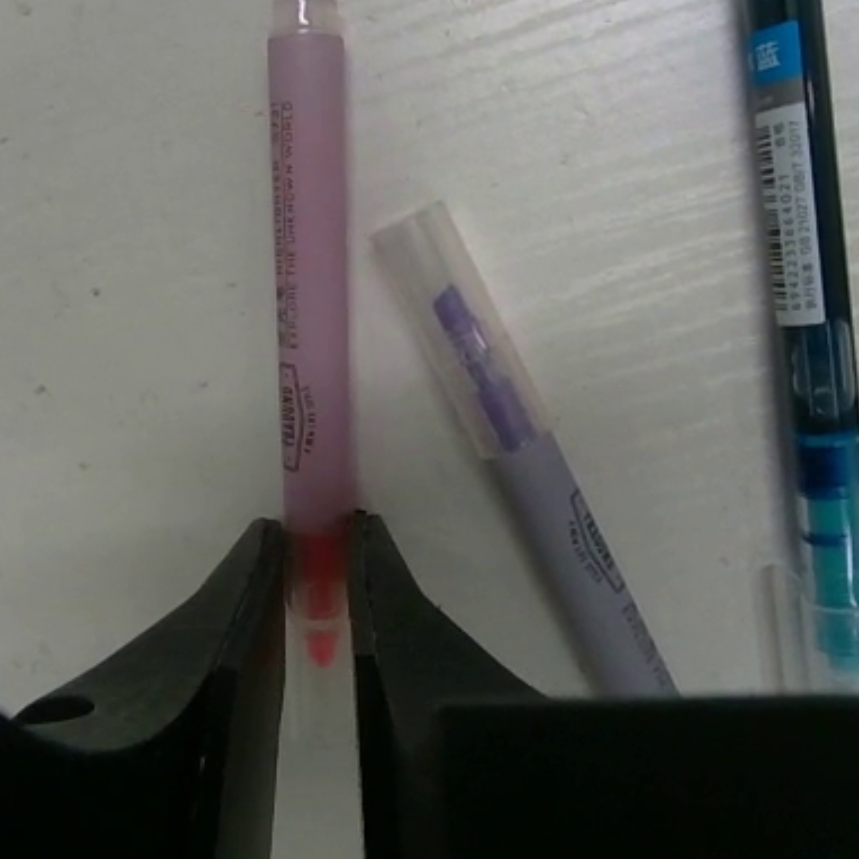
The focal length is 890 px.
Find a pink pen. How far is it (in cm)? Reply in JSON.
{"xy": [306, 43], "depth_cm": 13.1}
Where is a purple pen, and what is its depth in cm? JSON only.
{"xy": [426, 259], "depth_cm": 13.6}
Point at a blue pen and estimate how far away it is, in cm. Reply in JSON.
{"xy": [846, 646], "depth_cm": 13.1}
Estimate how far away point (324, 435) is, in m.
0.142
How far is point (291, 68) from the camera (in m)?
0.131
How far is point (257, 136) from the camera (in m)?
0.140
